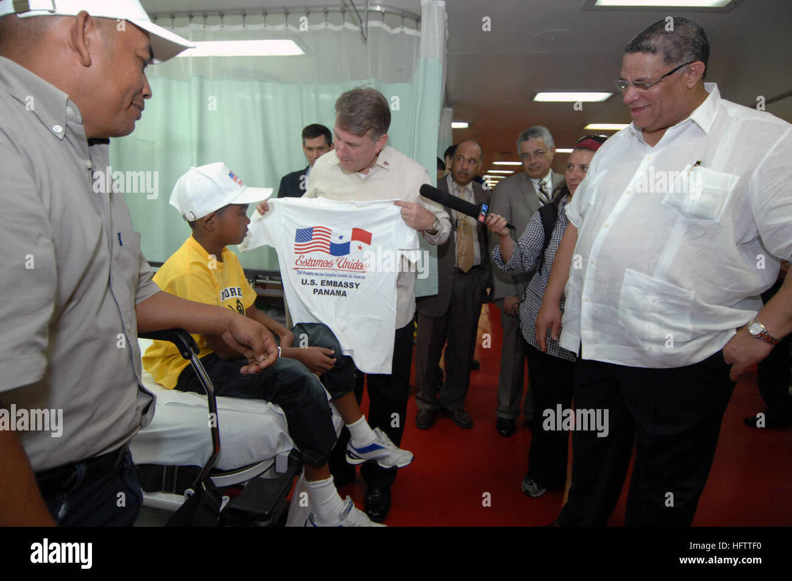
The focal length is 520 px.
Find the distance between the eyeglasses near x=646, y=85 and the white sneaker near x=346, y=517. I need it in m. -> 1.213
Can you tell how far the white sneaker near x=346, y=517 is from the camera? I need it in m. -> 1.312
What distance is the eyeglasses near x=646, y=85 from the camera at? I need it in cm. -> 107.1
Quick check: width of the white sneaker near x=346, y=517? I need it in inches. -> 3.0
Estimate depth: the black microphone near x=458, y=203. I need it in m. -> 1.456
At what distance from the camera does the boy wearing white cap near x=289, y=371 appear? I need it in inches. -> 49.5
